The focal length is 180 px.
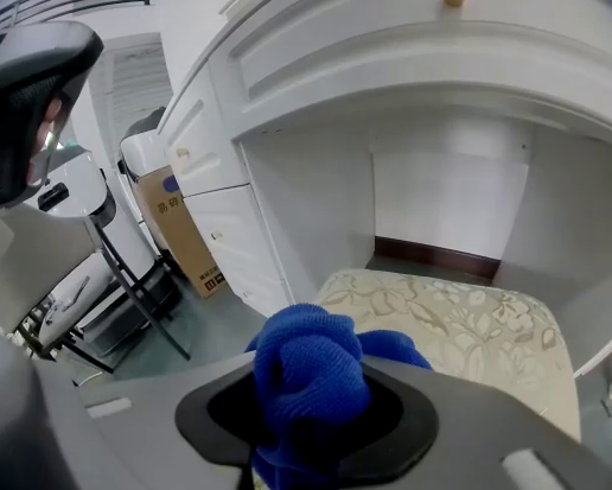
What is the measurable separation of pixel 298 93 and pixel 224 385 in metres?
0.238

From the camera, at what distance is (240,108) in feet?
0.690

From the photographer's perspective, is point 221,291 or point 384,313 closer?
point 384,313

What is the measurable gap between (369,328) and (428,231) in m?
0.759

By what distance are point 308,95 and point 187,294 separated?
46.02 inches

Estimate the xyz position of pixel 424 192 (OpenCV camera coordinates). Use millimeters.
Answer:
(467, -215, 628)

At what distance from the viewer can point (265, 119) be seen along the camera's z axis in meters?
0.197

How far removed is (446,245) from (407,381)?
83.1 cm

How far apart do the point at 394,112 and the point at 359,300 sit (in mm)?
719

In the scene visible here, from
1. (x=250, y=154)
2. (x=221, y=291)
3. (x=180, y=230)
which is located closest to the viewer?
(x=250, y=154)

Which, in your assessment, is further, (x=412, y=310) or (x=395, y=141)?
(x=395, y=141)

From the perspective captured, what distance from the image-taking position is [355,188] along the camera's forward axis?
606 mm

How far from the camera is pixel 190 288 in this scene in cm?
100.4

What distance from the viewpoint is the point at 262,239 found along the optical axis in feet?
1.153

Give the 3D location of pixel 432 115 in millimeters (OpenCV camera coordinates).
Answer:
(426, -453, 470)

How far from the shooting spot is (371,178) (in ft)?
2.344

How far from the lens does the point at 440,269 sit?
2.296ft

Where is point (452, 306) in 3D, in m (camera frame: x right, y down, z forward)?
(0.120, 0.049, 0.116)

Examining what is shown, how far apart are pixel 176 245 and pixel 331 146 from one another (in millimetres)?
793

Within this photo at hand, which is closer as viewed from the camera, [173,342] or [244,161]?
[244,161]

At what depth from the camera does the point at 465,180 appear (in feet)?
1.660

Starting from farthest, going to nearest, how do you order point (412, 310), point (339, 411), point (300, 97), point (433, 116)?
1. point (433, 116)
2. point (300, 97)
3. point (412, 310)
4. point (339, 411)

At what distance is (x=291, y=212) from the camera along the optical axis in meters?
0.381
